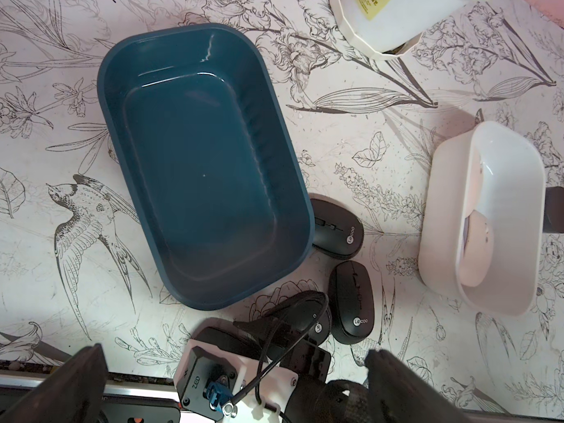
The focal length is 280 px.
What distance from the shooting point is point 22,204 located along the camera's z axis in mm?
231

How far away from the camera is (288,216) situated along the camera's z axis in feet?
1.08

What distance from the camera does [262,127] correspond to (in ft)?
1.09

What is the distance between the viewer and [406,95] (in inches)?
18.33

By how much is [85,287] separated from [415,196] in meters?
0.46

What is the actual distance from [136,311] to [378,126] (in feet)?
1.31

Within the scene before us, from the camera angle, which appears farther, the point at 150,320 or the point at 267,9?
the point at 267,9

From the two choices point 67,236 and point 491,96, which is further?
point 491,96

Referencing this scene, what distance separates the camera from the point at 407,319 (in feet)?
1.44

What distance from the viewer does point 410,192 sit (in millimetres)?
456

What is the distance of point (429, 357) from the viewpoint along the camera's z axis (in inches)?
17.83

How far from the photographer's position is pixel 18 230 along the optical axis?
8.97 inches

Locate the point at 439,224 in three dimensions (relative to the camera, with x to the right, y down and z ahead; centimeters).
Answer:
(21.2, 1.7, 42.5)

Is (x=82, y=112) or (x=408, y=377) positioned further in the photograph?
(x=82, y=112)

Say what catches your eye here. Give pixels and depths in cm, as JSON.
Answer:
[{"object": "dark blue box", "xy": [204, 167], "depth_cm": 31.1}]

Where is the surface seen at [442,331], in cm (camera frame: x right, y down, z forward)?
(23.7, 17.0, 46.8)

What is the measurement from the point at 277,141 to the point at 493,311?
14.10 inches

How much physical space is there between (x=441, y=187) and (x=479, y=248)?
11.3 cm
